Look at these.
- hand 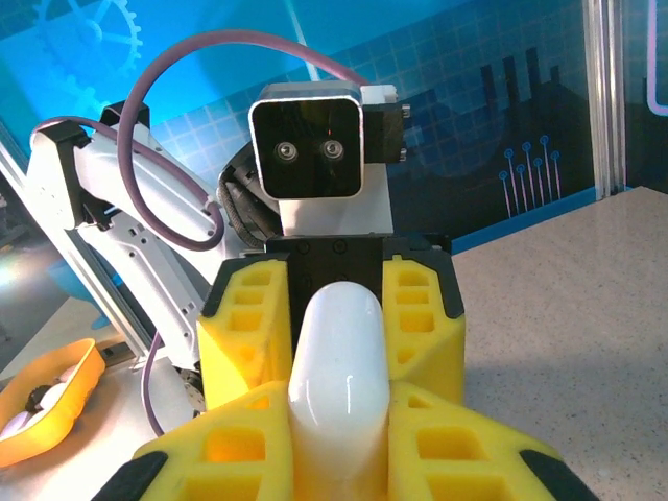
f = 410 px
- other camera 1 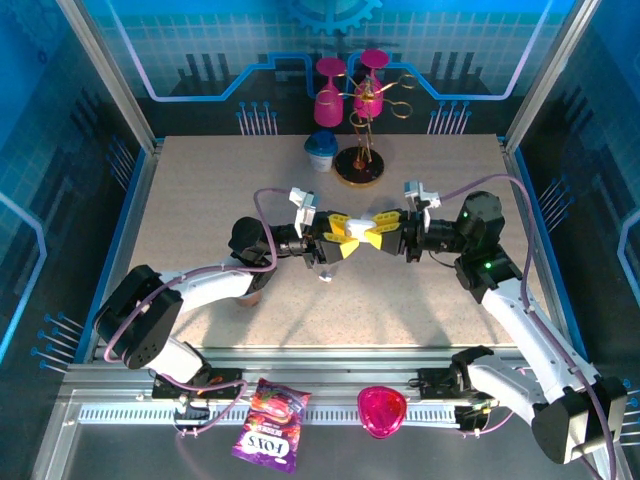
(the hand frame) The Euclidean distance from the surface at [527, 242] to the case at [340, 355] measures 0.74 m.
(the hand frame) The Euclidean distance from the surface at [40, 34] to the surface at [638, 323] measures 0.94 m.
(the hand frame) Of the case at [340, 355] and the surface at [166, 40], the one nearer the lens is the case at [340, 355].
